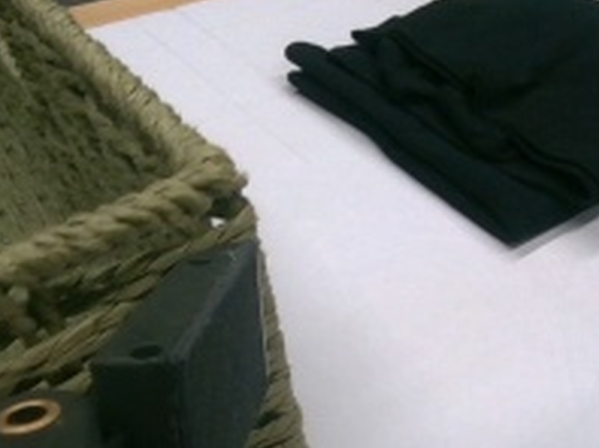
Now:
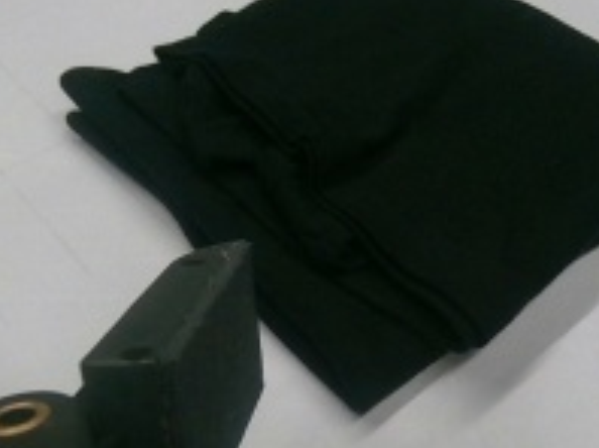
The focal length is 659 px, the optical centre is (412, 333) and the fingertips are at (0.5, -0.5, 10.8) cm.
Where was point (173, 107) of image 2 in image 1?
[371, 66]
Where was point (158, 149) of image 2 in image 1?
[361, 90]
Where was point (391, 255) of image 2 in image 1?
[537, 146]
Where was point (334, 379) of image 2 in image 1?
[496, 223]
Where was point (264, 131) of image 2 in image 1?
[441, 76]
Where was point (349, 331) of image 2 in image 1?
[507, 193]
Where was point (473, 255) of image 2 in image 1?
[596, 148]
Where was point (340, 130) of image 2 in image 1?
[496, 76]
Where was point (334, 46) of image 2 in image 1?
[483, 32]
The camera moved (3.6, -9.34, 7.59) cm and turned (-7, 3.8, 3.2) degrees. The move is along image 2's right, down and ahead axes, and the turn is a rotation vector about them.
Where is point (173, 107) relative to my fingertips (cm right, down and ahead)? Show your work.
Same point in image 1: (371, 66)
Lens distortion: small
With the camera's turn undone = (371, 66) rotated by (7, -3.8, -3.2) degrees = (305, -31)
Shift in y = -31 - 107 = -138 px
Pixels from centre = -31 - 333 = -364 px
Depth = (focal length · move down - pixels from centre · move ahead) / shift = (659 · (-9.34) - (-364) · 7.59) / (-138) = (-6155.06 - (-2762.76)) / (-138) = -3392.3 / (-138) = 24.6 cm
Right of the camera = (x - centre x) · depth / focal length = (173 - 412) · 24.6 / 659 = -8.9 cm
Down from the camera = (y - centre y) · depth / focal length = (107 - 333) · 24.6 / 659 = -8.4 cm
Offset = (right, down, depth) - fingertips = (-8.9, -8.4, 24.6) - (0.5, -0.5, 10.8) = (-9.4, -7.9, 13.8) cm
Between the fingers? no
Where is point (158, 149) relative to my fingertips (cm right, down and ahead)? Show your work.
Same point in image 1: (361, 90)
Lens distortion: small
With the camera's turn undone = (361, 90) rotated by (7, -3.8, -3.2) degrees = (296, -4)
Shift in y = -4 - 149 = -153 px
Pixels from centre = -4 - 333 = -337 px
Depth = (focal length · move down - pixels from centre · move ahead) / shift = (659 · (-9.34) - (-337) · 7.59) / (-153) = (-6155.06 - (-2557.83)) / (-153) = -3597.23 / (-153) = 23.5 cm
Right of the camera = (x - centre x) · depth / focal length = (158 - 412) · 23.5 / 659 = -9.1 cm
Down from the camera = (y - centre y) · depth / focal length = (149 - 333) · 23.5 / 659 = -6.6 cm
Offset = (right, down, depth) - fingertips = (-9.1, -6.6, 23.5) - (0.5, -0.5, 10.8) = (-9.6, -6.1, 12.7) cm
Between the fingers? no
